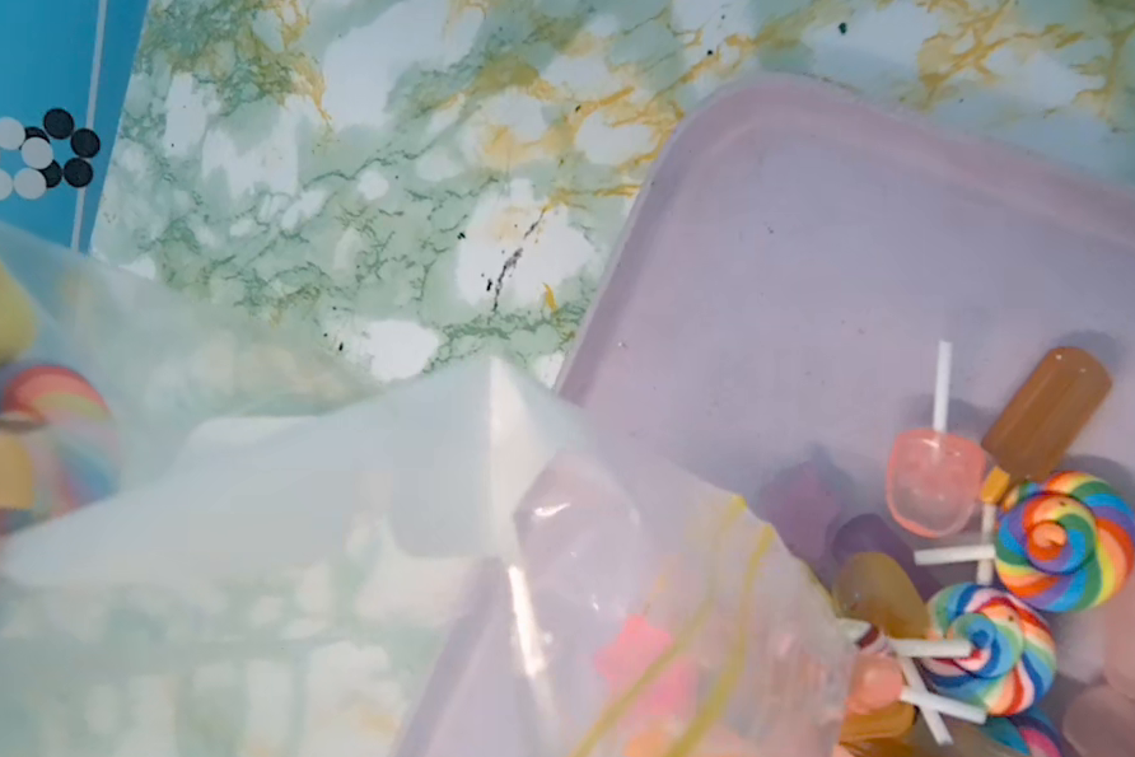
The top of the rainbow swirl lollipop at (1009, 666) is 1.8 cm above the countertop.
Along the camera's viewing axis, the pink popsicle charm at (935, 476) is 19.8 cm out.
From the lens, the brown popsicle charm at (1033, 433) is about 18.8 cm away.
